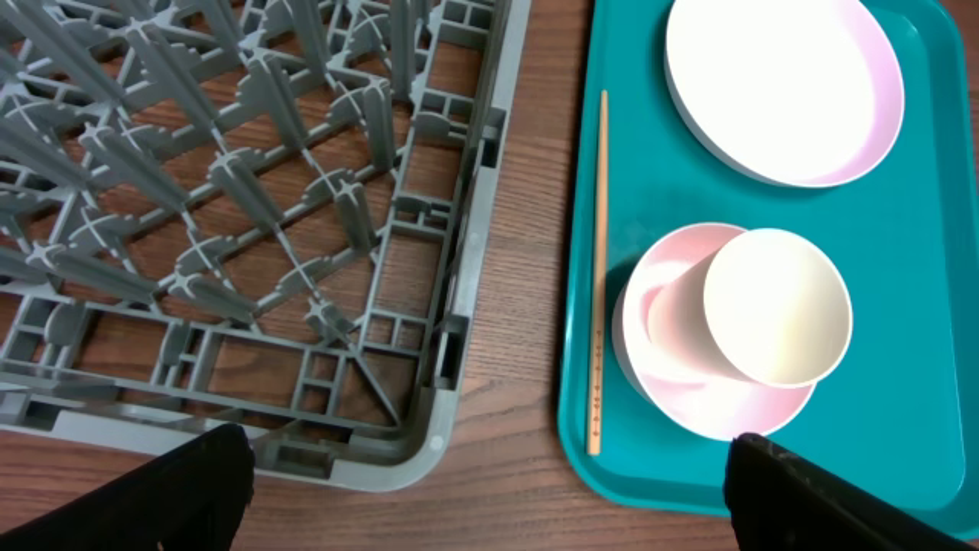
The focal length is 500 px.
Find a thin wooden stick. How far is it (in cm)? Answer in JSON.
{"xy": [603, 123], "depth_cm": 33.5}
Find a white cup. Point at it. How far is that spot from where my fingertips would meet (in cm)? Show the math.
Where the fingertips would meet: pixel (486, 452), depth ≈ 9.5 cm
White cup: pixel (750, 322), depth ≈ 23.0 cm
Forward = object depth − fingertip depth = 23.0 − 9.5 = 13.5 cm
Right of the fingertips ≈ 12.2 cm
Down from the fingertips ≈ -1.3 cm
Distance = √(forward² + right² + down²) = √(13.5² + 12.2² + (-1.3)²) = 18.2 cm
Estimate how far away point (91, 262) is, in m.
0.207
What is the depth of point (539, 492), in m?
0.285
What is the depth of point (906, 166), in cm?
37.6
